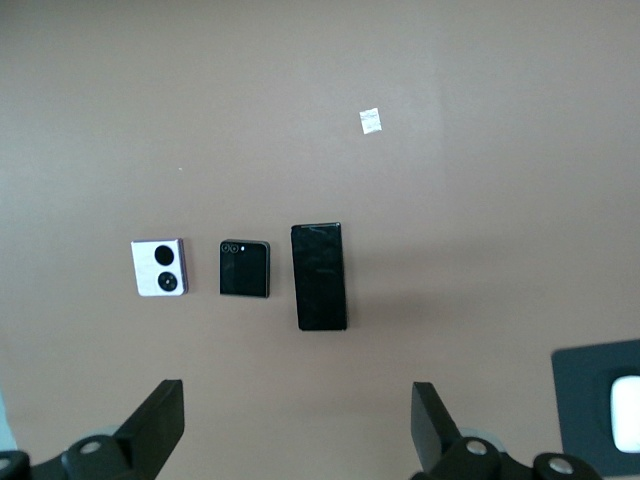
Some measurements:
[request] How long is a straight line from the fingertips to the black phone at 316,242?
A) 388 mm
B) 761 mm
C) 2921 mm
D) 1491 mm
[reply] A)
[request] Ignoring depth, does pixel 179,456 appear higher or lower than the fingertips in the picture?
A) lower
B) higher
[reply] A)
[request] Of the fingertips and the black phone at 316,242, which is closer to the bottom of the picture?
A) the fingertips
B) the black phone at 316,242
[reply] A)
